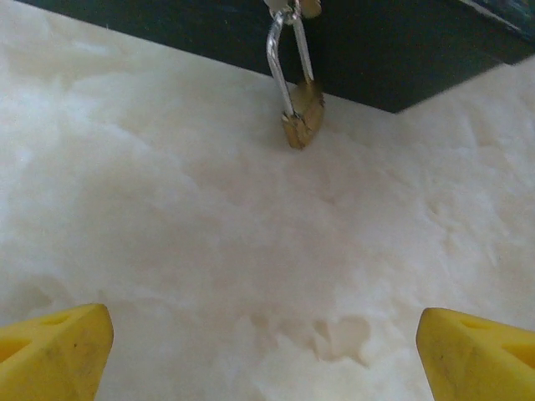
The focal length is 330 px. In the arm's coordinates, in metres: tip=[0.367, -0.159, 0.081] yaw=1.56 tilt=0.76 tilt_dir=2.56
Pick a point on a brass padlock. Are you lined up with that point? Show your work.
Brass padlock: at (303, 104)
Where the gripper would land if lowered straight down: (199, 297)
Error right in the image: about 0.040 m
Error up in the image: about 0.092 m
Image right, in the arm's axes = (cos(yaw), sin(yaw)) = (cos(1.56), sin(1.56)) = (0.011, 1.000)
Image up, in the arm's axes = (-sin(yaw), cos(yaw)) = (-1.000, 0.011)
Move = error right * image right + error up * image up = 0.040 * (0.011, 1.000) + 0.092 * (-1.000, 0.011) = (-0.092, 0.041) m
New position = tip + move = (0.367, -0.159) + (-0.092, 0.041) = (0.275, -0.118) m
Distance to move = sqrt((-0.092)^2 + 0.041^2) = 0.101 m
Lined up (within 0.02 m)? 0.101 >= 0.02, so no
